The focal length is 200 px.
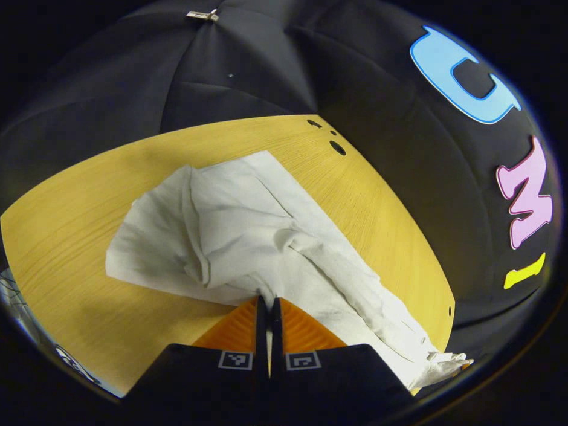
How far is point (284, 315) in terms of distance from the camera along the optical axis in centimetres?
10.4

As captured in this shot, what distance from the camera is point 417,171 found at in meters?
0.446

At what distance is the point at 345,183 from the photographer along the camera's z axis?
355mm

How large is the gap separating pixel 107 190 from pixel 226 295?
150 millimetres

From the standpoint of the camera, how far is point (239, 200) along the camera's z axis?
0.188 m

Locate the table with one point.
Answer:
[64,237]

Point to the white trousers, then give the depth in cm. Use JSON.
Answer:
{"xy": [246, 230], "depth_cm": 16.3}

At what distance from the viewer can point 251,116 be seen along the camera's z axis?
1.654ft

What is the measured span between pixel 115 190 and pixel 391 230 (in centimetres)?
46.6

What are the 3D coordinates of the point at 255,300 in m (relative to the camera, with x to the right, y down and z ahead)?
(-0.019, 0.070, 0.123)

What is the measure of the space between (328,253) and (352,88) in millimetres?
486

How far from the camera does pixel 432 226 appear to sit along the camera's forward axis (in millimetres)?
500

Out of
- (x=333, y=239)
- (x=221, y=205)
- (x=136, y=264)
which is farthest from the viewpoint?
(x=333, y=239)

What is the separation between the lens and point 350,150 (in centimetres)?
49.6

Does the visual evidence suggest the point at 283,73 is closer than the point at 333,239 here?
No

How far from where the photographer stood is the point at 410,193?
50.1 cm

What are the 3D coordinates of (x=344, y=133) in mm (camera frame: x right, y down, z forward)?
(184, -269, 514)

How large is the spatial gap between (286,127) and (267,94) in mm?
218

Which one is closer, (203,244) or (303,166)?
(203,244)
